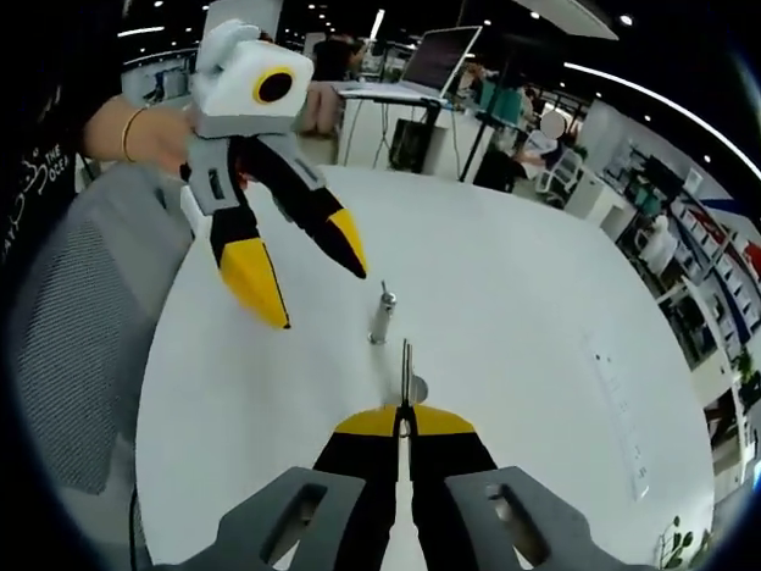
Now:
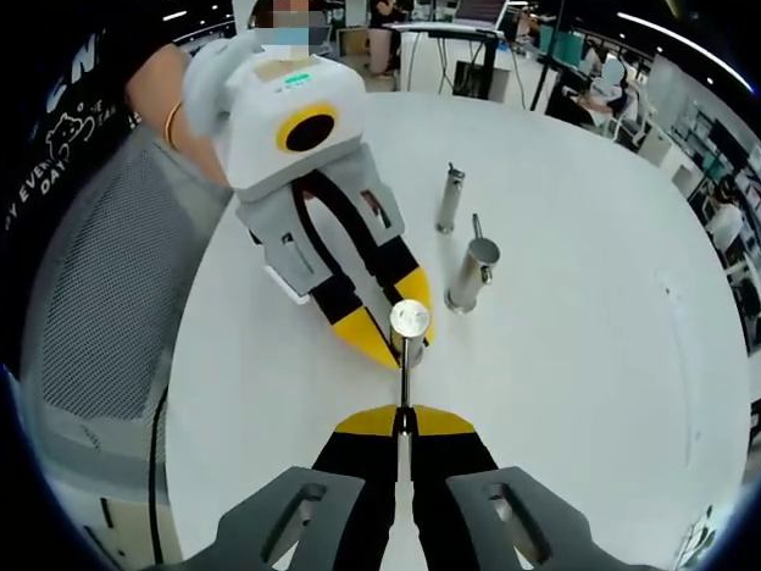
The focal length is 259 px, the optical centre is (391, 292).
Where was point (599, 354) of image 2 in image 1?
[527, 436]
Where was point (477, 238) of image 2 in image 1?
[407, 377]
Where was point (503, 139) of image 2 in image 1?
[436, 225]
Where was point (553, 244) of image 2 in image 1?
[481, 342]
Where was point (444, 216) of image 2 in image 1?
[376, 333]
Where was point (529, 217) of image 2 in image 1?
[459, 317]
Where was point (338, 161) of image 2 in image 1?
moved
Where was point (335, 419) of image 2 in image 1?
hidden
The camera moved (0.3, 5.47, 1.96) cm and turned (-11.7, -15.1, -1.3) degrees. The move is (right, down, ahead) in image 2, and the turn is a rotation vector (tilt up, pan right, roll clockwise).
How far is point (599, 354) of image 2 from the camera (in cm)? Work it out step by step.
In image 1: (527, 436)
Lens distortion: too large to triangulate
Depth ≈ 17.1 cm
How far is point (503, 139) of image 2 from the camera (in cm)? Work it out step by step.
In image 1: (436, 225)
Lens distortion: too large to triangulate
Depth ≈ 32.9 cm
